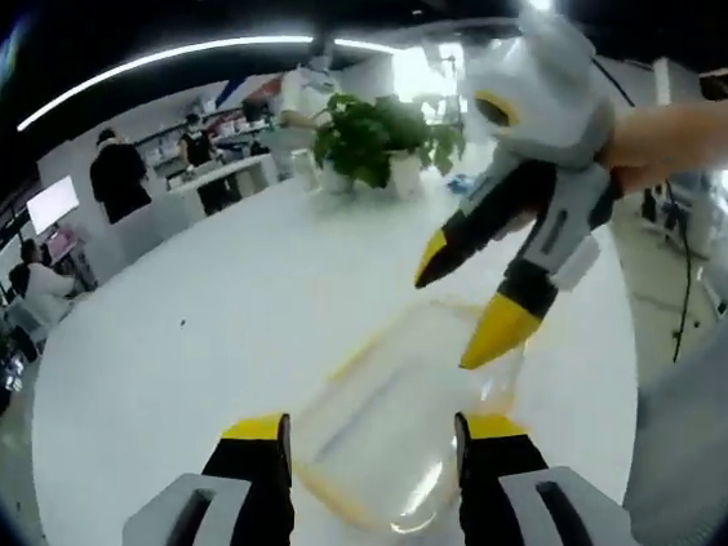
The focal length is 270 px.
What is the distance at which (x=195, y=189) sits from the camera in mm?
2191

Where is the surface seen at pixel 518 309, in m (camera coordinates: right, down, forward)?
(0.076, 0.017, 0.120)

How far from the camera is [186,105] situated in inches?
129.41

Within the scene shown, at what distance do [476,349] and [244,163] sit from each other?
325.0 centimetres

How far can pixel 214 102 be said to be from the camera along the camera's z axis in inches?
143.00

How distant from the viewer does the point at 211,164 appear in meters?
3.369

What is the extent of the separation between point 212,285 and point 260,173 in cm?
284.3

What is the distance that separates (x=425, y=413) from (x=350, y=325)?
0.466 ft

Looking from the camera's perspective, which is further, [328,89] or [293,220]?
[328,89]

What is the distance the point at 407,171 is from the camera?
597 millimetres

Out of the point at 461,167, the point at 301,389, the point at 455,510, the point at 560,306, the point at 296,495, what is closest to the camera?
the point at 455,510

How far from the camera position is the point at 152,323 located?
38.1 centimetres

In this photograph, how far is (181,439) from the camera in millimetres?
200

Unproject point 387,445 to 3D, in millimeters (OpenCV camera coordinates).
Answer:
(19, 141, 192)

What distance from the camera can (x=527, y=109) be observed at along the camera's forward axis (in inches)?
3.82

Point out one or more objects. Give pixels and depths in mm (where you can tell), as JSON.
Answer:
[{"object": "white table", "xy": [209, 340], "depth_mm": 330}, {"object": "clear food container", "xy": [396, 421]}]

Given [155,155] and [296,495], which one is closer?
[296,495]

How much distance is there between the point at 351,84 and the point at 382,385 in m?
6.006
